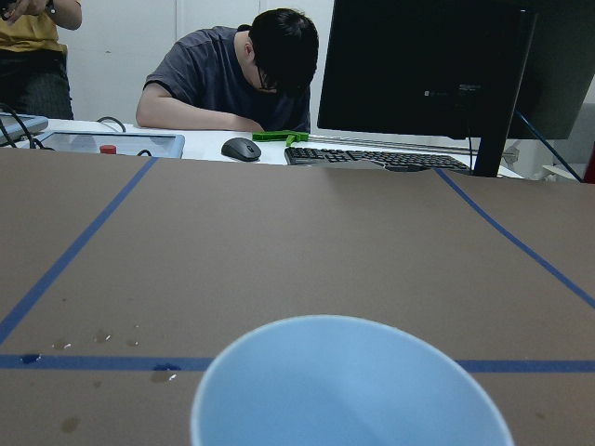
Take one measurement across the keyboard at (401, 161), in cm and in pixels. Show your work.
Physical size ≈ 43.2 cm
Edge pixels: (285, 156), (465, 165)
Apparent size = √((465 − 285)² + (165 − 156)²) = 180 px
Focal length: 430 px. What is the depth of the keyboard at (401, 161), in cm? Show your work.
Depth = focal length × physical size / apparent size = 430 × 43.2 / 180 = 103.2 cm
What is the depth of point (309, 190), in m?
0.511
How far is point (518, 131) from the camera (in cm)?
77.7
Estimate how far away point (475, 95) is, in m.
0.725
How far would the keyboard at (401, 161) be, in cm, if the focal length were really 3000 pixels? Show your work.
Depth = focal length × physical size / apparent size = 3000 × 43.2 / 180 = 720.0 cm
